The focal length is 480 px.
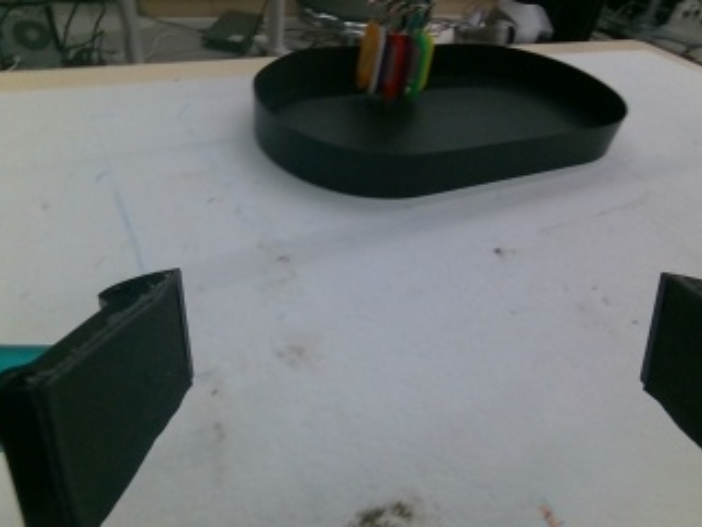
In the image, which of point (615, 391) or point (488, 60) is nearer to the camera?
point (615, 391)

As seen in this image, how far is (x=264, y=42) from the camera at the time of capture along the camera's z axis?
203.1cm

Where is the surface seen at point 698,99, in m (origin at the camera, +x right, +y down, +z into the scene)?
(0.366, -0.172, 0.483)

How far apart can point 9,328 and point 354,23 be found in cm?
117.6

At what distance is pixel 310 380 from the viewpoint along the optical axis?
183mm

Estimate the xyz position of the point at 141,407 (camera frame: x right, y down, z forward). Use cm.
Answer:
(-3.3, 2.3, 7.6)

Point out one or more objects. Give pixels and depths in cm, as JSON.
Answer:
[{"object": "tray", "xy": [518, 143], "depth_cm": 29.3}, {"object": "key tags", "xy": [393, 58], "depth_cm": 33.5}]

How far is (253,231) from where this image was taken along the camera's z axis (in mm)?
242

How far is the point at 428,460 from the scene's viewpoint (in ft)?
0.541

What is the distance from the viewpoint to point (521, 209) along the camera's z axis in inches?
11.32

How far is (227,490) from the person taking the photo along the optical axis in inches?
5.91

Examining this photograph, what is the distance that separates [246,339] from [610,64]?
1.780 ft

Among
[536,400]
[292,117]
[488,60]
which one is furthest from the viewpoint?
[488,60]

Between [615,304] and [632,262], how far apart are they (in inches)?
1.70

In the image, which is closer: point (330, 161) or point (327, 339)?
point (327, 339)

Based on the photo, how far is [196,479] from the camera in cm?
15.1

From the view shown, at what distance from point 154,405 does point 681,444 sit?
195 millimetres

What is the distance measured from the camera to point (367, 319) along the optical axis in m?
0.208
